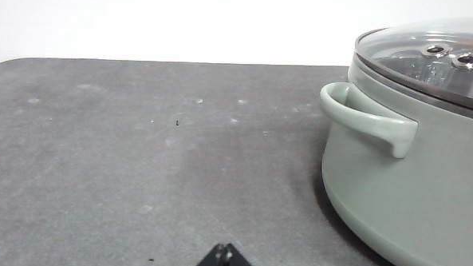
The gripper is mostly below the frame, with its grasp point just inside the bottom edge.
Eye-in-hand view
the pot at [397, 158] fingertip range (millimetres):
149
